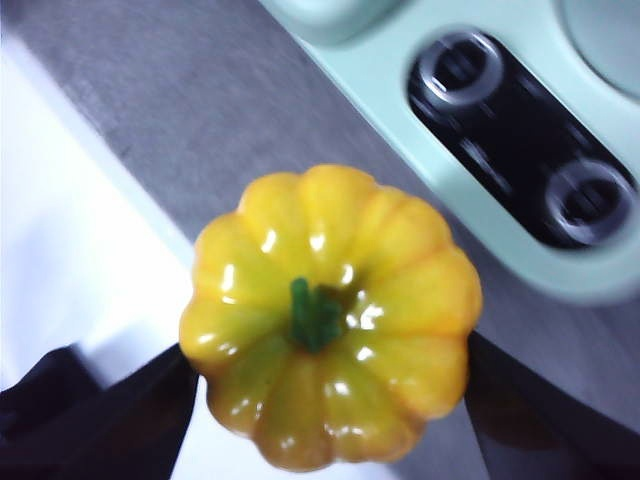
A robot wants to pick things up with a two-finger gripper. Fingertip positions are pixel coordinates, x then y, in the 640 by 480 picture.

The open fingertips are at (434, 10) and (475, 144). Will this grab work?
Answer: Yes

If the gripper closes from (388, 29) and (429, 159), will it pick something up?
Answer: No

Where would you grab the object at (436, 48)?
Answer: [[450, 20], [451, 136]]

